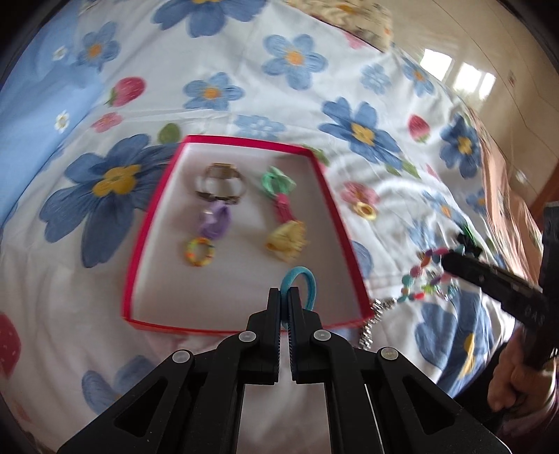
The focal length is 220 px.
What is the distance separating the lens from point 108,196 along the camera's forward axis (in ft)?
0.726

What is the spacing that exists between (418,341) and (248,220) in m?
0.249

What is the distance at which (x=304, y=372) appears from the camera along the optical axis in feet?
0.217

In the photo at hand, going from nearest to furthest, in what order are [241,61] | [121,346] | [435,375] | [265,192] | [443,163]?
[121,346] < [435,375] < [265,192] < [241,61] < [443,163]

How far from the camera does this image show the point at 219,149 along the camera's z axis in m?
0.314

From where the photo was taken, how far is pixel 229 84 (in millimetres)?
418

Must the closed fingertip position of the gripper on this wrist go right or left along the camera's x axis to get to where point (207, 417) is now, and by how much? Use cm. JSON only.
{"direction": "left", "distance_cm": 2.0}

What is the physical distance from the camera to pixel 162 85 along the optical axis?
36.9 cm

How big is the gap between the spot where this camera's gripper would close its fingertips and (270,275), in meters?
0.082

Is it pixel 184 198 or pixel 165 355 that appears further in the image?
pixel 184 198

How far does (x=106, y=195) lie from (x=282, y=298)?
28.3cm

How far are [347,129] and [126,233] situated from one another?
57.9 cm

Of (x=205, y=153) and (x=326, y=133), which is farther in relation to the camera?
(x=326, y=133)

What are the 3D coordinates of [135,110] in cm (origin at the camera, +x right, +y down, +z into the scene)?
(-34.7, -30.3, 34.8)

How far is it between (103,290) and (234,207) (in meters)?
0.182

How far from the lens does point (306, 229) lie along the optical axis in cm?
26.0

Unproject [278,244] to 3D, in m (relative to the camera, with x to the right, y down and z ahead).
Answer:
(-0.005, 0.005, 0.218)

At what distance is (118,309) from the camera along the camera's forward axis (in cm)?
15.2

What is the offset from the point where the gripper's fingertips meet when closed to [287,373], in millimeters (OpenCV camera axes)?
(3, 78, 26)

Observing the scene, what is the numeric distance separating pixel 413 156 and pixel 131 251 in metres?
0.777

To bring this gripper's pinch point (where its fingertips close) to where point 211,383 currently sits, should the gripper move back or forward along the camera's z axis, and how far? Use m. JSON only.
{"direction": "back", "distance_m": 0.077}

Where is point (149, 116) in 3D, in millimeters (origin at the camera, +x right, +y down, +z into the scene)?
(-296, -271, 351)

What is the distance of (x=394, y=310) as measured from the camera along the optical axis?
225 millimetres

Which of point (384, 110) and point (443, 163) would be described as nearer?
point (384, 110)

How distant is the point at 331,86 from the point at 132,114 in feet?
1.709

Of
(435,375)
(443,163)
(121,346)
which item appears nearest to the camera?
(121,346)

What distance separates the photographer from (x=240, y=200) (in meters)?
0.264
